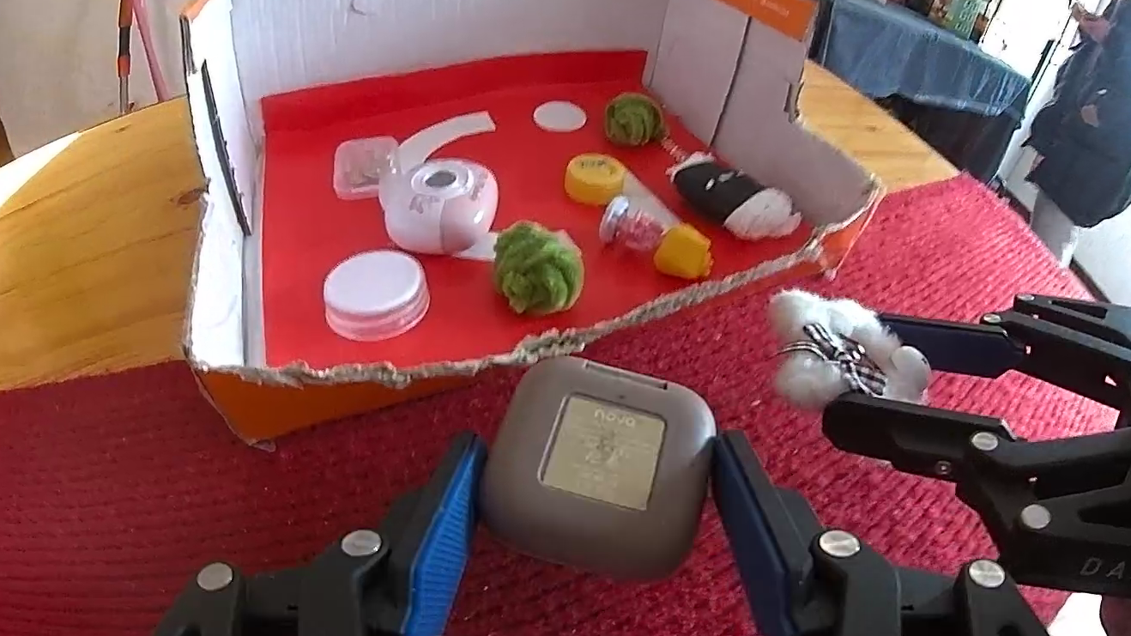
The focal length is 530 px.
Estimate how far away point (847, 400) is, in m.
0.131
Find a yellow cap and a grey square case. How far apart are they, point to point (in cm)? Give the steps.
Yellow cap: at (595, 178), depth ≈ 25.0 cm
Grey square case: at (599, 479), depth ≈ 10.4 cm
Offset across the image ≈ 9.8 cm
Depth offset = 25.0 - 10.4 = 14.6 cm
Straight-line distance = sqrt(offset across the image^2 + depth offset^2) = sqrt(9.8^2 + 14.6^2) = 17.6 cm
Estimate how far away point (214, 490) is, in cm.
13.0
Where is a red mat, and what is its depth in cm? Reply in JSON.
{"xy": [170, 539], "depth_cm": 11.4}
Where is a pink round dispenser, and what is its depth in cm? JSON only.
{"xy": [444, 208], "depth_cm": 19.8}
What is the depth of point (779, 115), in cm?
26.4
